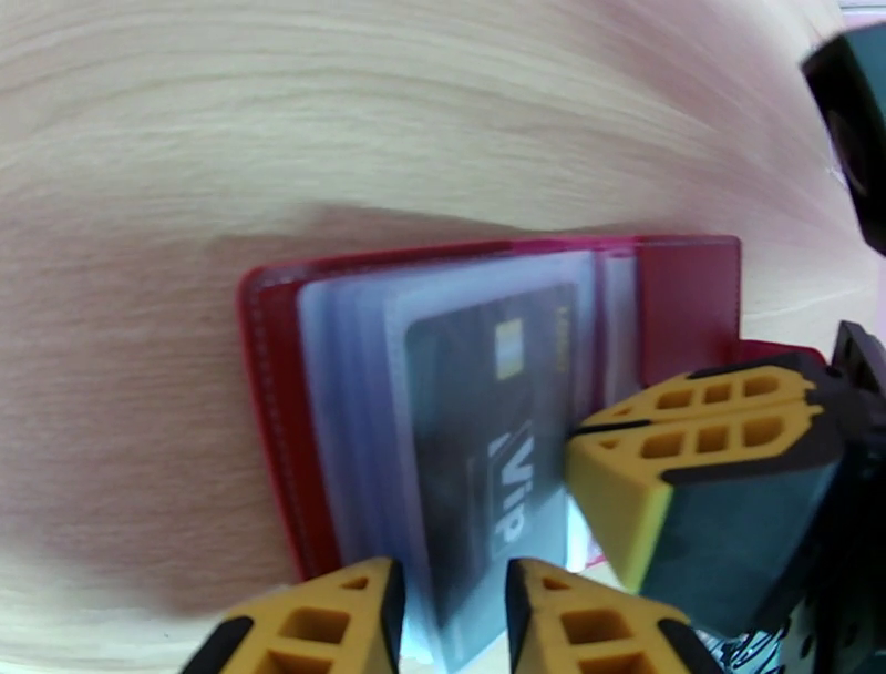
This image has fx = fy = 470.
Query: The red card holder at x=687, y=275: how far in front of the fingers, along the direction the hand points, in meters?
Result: 0.069
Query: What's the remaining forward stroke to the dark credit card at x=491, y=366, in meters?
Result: 0.023
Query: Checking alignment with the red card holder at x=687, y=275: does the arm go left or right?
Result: right
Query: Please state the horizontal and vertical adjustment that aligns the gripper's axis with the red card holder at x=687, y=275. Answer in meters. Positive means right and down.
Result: 0.073, -0.044
